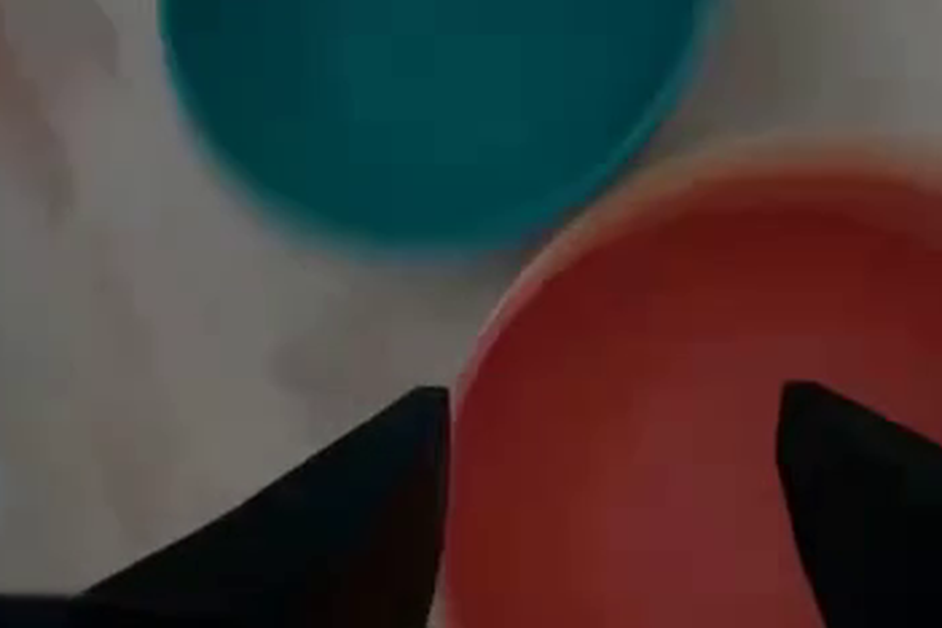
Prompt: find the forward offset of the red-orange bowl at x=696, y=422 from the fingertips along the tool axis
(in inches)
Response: about 4.4 inches

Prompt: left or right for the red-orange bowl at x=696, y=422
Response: right

